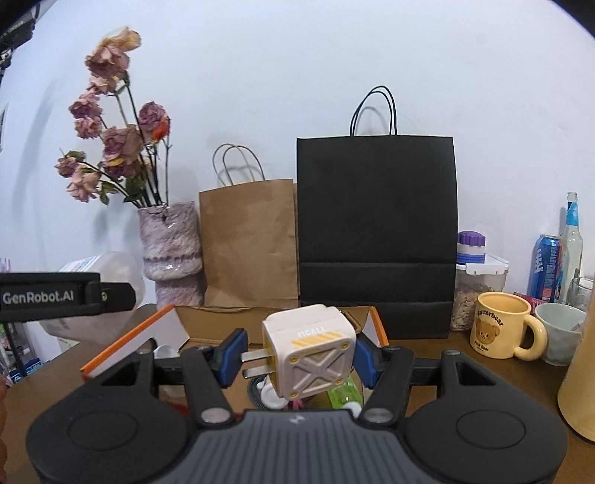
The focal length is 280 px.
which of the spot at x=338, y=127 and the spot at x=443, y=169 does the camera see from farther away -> The spot at x=338, y=127
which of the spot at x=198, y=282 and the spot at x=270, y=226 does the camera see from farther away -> The spot at x=198, y=282
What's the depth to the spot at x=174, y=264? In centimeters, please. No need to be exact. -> 50 centimeters
